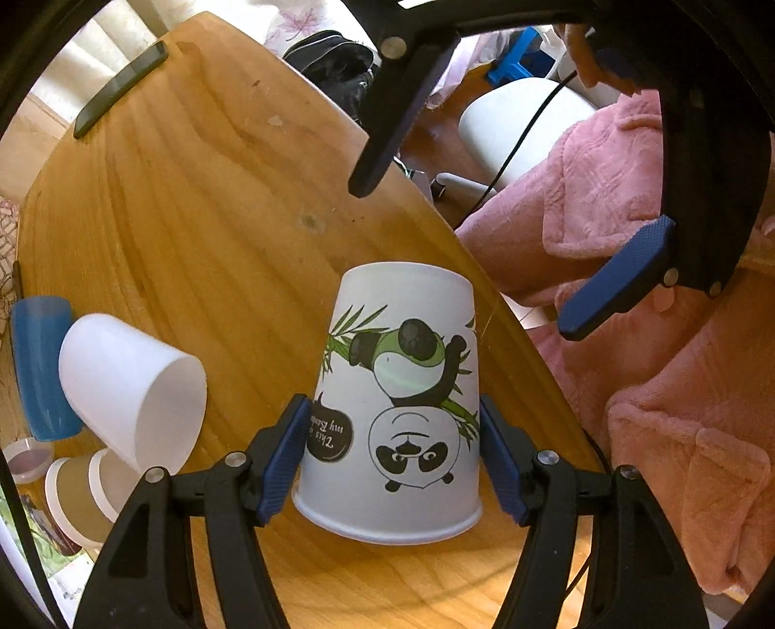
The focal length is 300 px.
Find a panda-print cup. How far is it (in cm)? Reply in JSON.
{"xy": [391, 455], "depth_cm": 7.8}
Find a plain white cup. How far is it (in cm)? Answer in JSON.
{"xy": [135, 389], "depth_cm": 8.6}
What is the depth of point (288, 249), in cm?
14.1
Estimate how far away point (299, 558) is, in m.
0.132
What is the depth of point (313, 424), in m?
0.094
